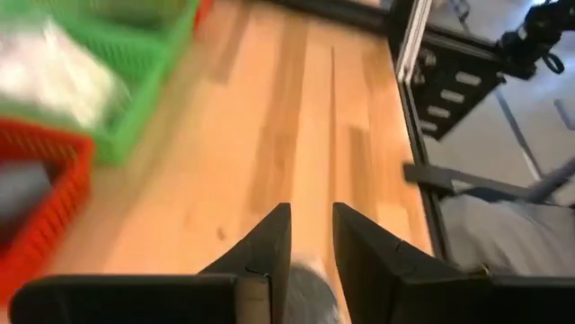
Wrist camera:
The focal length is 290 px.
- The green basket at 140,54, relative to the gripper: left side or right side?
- left
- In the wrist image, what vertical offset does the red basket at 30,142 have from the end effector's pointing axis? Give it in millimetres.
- up 2 millimeters
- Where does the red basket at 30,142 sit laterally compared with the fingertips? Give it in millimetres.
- left 189 millimeters
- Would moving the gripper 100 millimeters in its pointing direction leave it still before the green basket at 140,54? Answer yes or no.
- yes
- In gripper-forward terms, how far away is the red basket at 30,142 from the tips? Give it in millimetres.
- 95 millimeters
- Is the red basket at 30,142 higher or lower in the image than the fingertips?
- higher
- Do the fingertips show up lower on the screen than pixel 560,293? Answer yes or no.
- no
